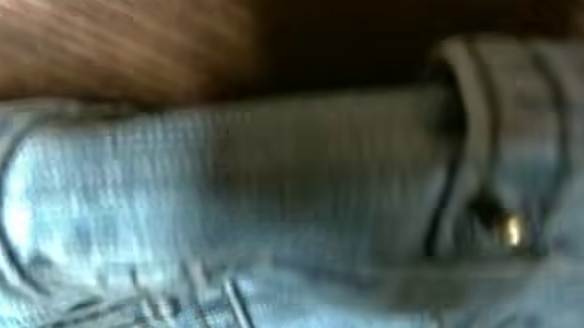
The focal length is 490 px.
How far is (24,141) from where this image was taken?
0.259ft

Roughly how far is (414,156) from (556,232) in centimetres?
3.5

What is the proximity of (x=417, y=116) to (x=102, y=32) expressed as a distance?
0.06m

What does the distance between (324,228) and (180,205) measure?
0.03 m

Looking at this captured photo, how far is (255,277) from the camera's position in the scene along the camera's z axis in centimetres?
9.6

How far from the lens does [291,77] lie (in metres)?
0.09

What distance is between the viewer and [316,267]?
9.6cm

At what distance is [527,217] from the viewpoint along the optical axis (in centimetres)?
9.7

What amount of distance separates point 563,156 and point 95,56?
8.3cm

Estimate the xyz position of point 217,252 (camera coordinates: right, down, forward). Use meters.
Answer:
(-0.014, 0.016, 0.089)

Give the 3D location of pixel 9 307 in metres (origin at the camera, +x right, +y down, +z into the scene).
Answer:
(-0.057, 0.029, 0.090)

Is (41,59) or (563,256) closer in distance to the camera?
(41,59)

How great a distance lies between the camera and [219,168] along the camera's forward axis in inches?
3.26

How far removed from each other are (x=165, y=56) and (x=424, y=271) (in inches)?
2.59

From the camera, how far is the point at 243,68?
8.8 cm

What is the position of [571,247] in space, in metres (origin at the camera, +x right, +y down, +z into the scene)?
(0.055, 0.017, 0.103)

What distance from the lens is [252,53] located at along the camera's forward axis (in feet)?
0.28

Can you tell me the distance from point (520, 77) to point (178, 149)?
5.9 cm

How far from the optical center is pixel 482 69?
0.286 ft
